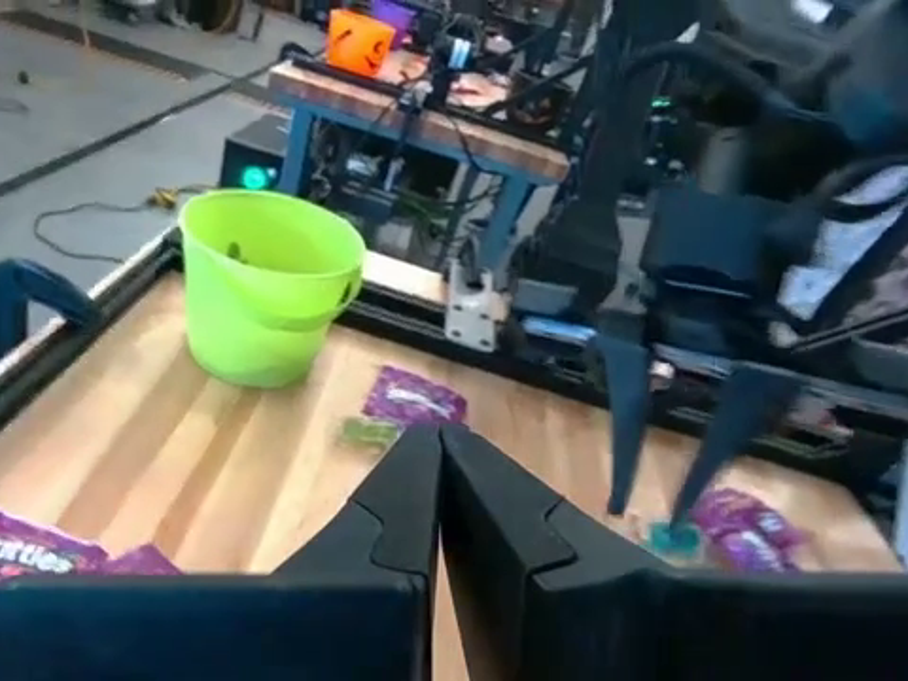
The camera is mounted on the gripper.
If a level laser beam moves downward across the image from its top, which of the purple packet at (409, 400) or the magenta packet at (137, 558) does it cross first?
The purple packet.
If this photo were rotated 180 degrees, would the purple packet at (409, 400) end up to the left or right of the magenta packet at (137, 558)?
Left.
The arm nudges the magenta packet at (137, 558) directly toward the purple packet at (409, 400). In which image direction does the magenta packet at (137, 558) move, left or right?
Right.
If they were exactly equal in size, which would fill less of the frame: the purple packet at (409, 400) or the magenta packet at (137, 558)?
The purple packet.
